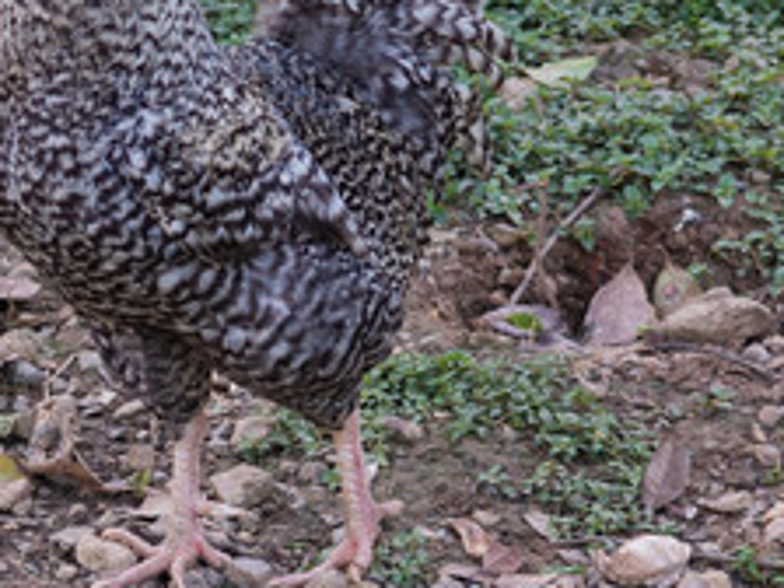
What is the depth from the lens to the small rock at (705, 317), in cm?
568.0
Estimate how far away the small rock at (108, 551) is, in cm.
482.4
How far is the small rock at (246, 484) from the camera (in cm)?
519.9
